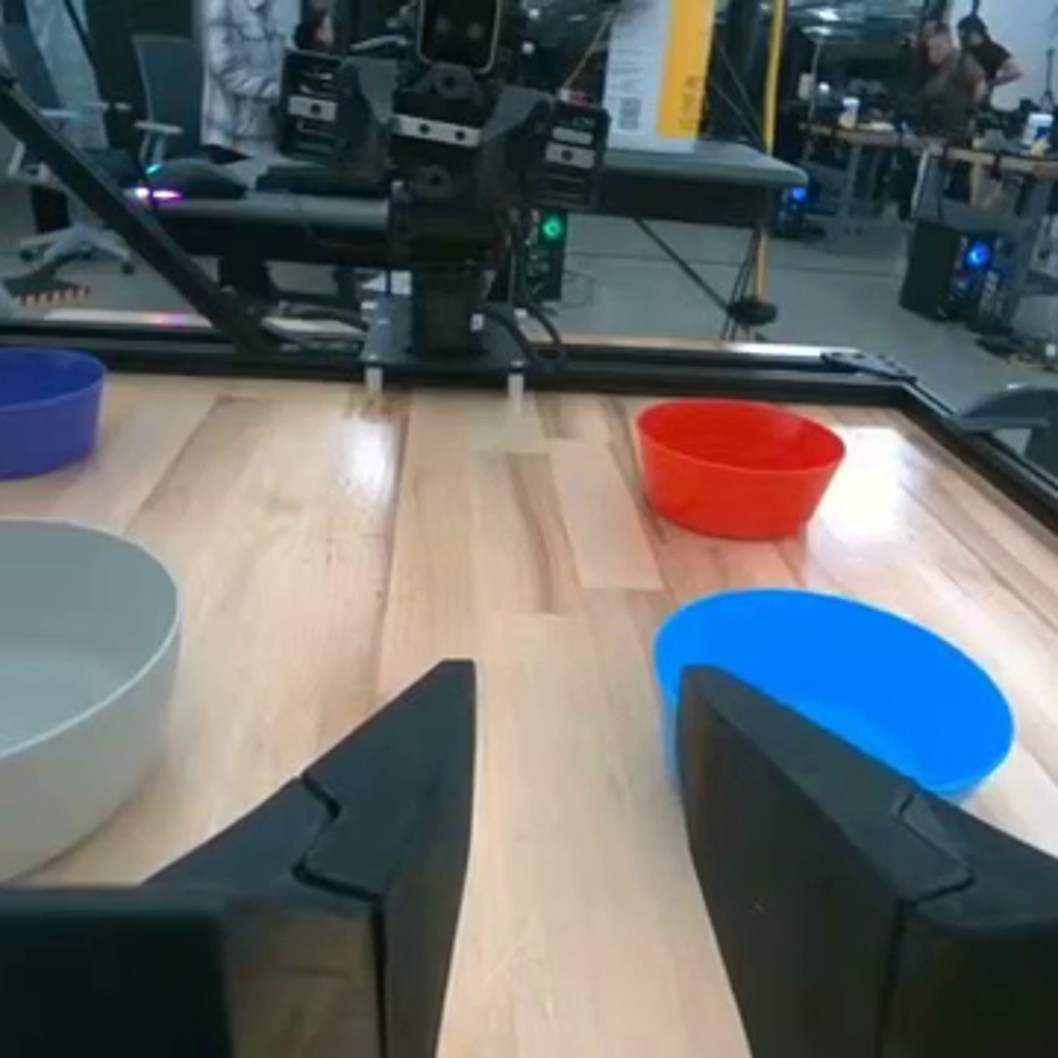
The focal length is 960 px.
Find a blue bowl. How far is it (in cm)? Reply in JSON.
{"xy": [22, 430], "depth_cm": 52.3}
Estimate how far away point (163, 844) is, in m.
0.30
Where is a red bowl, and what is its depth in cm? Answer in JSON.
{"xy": [759, 480], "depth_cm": 50.4}
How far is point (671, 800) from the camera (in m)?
0.34
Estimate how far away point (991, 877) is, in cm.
6.1
